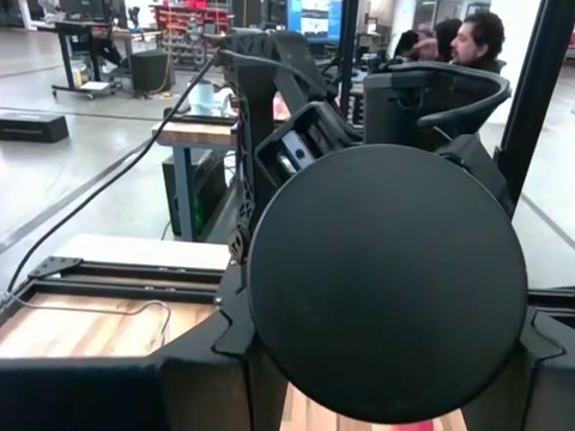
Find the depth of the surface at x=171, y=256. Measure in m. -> 0.761 meters
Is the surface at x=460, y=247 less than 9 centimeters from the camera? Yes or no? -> yes
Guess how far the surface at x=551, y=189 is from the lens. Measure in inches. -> 126.1 inches
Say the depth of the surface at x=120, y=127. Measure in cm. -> 429.4 centimeters
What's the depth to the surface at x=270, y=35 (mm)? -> 431 millimeters
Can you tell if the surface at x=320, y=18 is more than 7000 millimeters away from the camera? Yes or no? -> no
